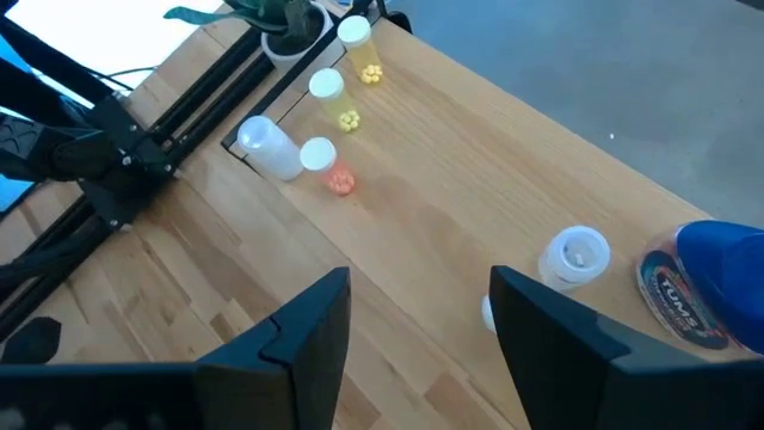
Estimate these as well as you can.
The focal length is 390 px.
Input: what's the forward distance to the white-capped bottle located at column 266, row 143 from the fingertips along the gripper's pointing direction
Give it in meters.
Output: Roughly 0.206 m.
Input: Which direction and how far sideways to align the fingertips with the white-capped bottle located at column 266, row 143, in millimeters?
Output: Left: 107 mm.
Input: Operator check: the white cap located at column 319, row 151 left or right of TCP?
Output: Left.
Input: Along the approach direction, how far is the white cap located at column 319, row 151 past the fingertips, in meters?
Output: Roughly 0.186 m.
